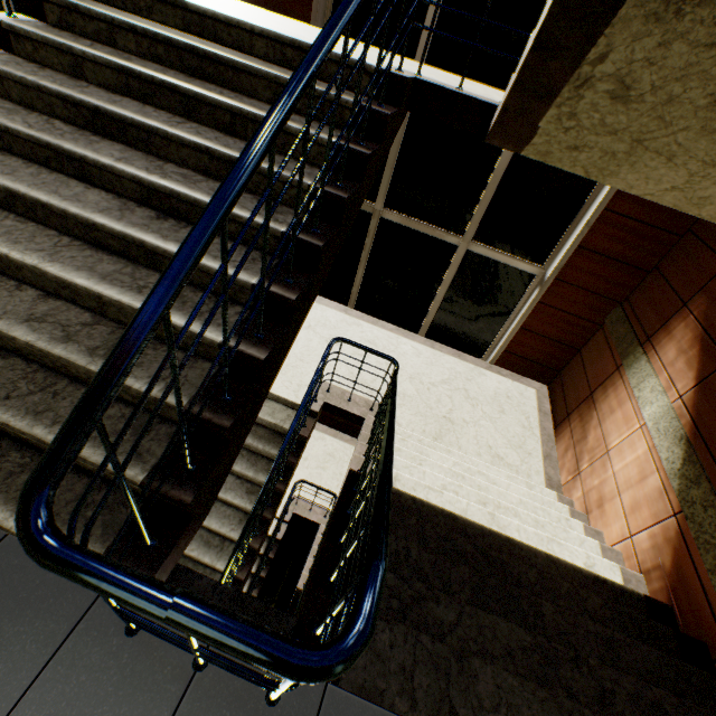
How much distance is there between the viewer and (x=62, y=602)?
1.44 meters

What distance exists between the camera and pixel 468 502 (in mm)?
3193

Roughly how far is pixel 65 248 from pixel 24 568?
1.53 metres

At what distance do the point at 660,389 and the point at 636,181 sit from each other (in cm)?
249

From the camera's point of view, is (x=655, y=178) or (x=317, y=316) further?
(x=317, y=316)

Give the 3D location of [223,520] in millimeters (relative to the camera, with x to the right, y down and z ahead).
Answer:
(-1593, 1924, 4230)

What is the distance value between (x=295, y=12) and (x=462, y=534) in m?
5.74

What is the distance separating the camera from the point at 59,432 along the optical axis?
0.84 meters

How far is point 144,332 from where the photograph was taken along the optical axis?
36.4 inches

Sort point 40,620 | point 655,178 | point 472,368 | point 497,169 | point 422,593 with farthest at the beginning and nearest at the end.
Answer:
point 472,368 > point 497,169 > point 655,178 > point 422,593 > point 40,620

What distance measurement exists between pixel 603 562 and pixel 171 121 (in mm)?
4666

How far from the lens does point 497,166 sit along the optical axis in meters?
4.56

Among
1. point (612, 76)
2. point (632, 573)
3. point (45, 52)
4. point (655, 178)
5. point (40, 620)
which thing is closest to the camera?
point (40, 620)

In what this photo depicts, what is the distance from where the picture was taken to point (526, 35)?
7.43ft

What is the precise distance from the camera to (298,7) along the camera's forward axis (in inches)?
162

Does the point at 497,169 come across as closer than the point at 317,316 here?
Yes

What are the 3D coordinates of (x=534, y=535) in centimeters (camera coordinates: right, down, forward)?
(154, 155, 312)

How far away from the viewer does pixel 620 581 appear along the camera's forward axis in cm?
301

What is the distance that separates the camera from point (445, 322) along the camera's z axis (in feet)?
20.4

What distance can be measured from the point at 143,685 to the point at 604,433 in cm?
478

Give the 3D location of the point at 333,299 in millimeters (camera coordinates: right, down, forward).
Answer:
(-445, -1086, 6621)

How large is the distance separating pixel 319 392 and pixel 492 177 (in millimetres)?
3616

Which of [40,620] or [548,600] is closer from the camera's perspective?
[40,620]
